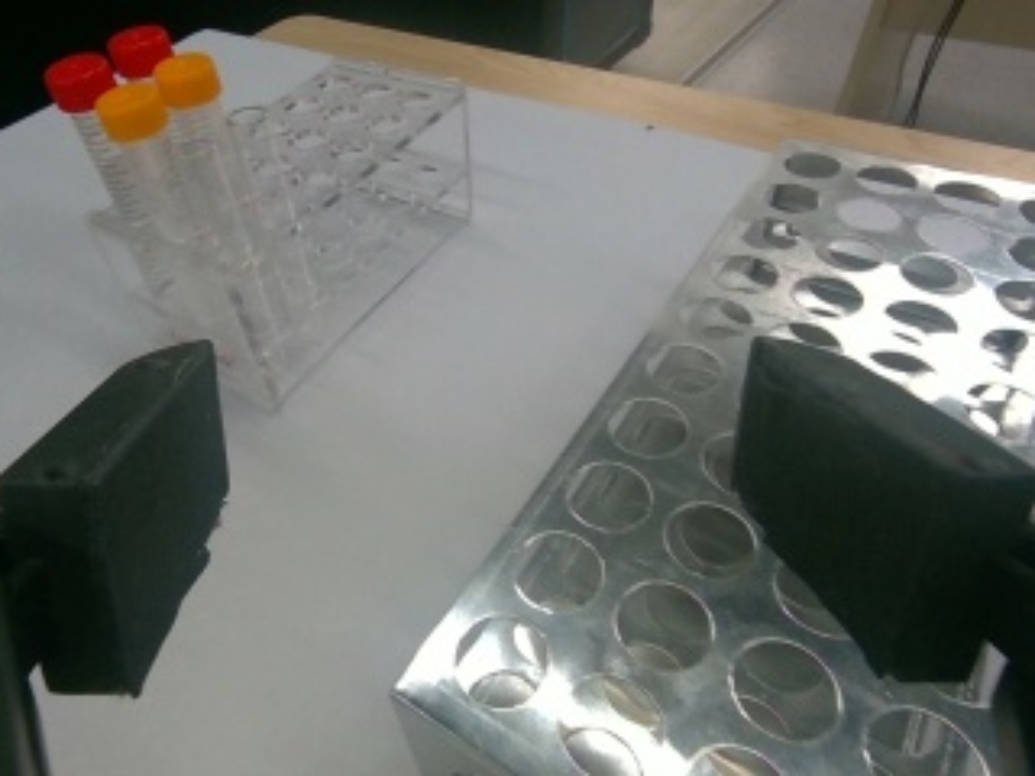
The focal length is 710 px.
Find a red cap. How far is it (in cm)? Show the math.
Pixel: (79, 79)
Edge pixels: (52, 96), (109, 67)
Size in pixels = √((109 - 52)² + (96 - 67)²) = 64 px
Physical size ≈ 2.1 cm
Depth = focal length · physical size / size in pixels = 710 · 2.1 / 64 = 23.3 cm
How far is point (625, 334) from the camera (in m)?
0.302
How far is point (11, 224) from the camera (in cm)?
41.1
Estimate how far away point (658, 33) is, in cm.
212.6
